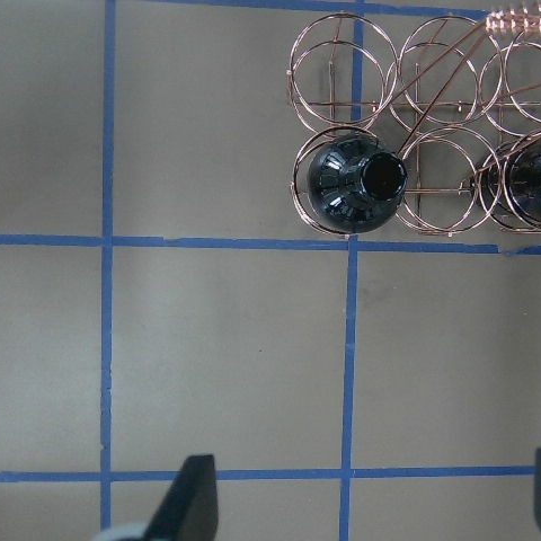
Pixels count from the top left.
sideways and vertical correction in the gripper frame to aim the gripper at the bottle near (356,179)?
0.1 centimetres right, 9.6 centimetres up
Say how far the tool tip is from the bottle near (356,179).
16.6 centimetres
